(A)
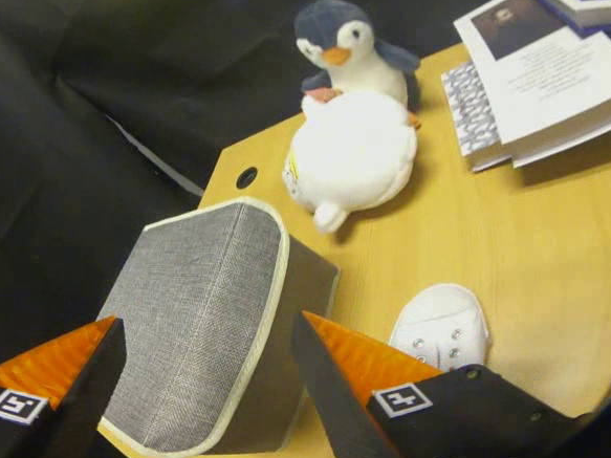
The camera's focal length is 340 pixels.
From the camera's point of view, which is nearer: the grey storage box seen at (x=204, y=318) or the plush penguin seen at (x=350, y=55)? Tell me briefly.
The grey storage box is the nearer one.
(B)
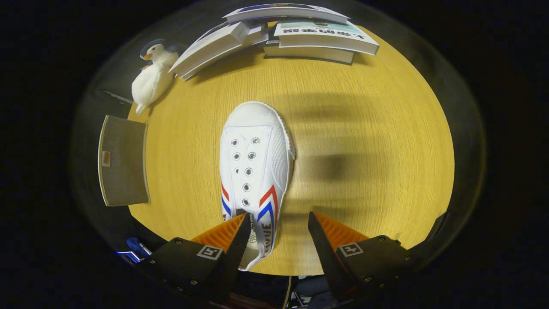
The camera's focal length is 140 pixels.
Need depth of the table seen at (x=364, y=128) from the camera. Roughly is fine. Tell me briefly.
The depth is 7 in.
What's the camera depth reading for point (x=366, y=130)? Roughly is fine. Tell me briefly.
The depth is 7 in.
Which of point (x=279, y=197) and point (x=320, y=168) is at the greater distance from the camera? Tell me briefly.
My answer is point (x=320, y=168).
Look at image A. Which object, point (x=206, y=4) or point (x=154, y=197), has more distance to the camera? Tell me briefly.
It's point (x=154, y=197).
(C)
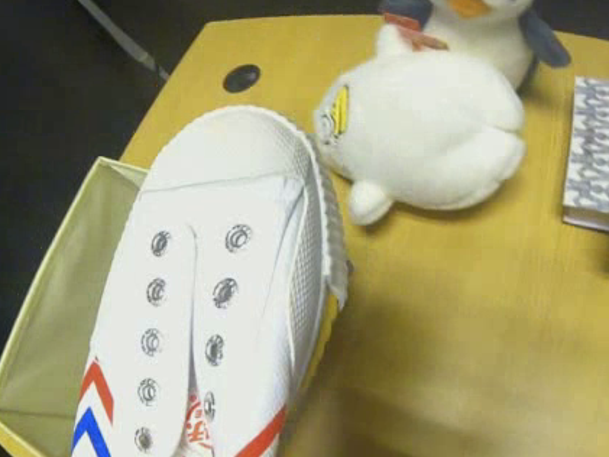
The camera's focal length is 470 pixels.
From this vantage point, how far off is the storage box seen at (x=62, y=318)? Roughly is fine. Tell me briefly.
Roughly 14 in from the viewpoint.
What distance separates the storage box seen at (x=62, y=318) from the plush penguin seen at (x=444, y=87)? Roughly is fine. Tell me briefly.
They're about 15 in apart.
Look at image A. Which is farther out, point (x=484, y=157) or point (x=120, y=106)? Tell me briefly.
My answer is point (x=120, y=106).
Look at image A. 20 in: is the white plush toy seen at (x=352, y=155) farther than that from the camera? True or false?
false
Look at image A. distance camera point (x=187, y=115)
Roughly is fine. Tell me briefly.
About 33 in.
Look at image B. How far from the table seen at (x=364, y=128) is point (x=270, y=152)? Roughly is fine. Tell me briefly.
Somewhere around 5 in.
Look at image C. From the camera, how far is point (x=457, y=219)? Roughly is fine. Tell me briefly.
Its depth is about 17 in.
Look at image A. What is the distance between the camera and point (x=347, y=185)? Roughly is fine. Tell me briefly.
Roughly 15 in from the viewpoint.
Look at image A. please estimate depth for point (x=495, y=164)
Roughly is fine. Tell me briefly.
Roughly 14 in from the viewpoint.
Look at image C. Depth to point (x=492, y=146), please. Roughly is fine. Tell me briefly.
Depth: 13 in.
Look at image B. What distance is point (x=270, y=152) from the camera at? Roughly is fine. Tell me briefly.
Somewhere near 6 in.
